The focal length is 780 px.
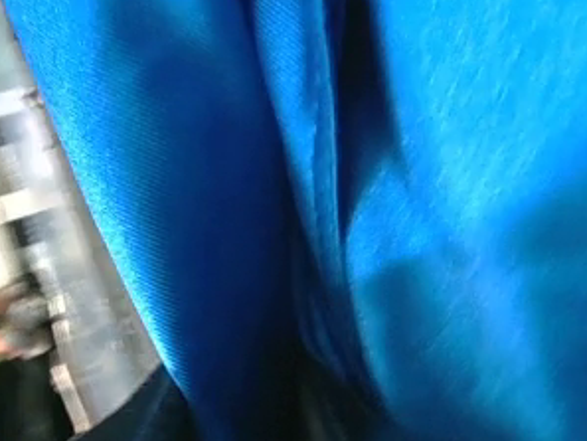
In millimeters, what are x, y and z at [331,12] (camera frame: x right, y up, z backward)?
(5, 28, -108)

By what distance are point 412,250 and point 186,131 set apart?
37mm

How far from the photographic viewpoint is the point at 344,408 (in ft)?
0.359

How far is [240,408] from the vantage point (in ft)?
0.409

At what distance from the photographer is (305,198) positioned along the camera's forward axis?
11.8 centimetres

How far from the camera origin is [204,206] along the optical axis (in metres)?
0.118

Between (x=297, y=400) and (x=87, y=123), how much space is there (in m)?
0.056

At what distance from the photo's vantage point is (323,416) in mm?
107

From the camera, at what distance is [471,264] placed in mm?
98

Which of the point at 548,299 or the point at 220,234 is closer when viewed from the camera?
the point at 548,299

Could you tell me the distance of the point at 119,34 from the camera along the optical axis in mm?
111

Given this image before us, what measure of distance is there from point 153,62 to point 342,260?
0.132ft

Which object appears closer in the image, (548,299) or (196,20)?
(548,299)

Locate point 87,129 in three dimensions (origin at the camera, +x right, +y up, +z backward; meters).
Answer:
(-0.030, 0.013, -0.114)

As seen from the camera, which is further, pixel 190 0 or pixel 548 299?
pixel 190 0

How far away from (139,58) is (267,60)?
0.74 inches

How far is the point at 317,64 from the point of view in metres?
0.110

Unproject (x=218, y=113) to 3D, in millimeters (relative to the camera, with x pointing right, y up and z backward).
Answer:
(-11, 16, -116)

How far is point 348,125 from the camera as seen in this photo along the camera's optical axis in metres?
0.114

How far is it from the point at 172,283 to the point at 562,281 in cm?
5.7

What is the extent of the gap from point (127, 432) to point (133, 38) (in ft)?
0.180
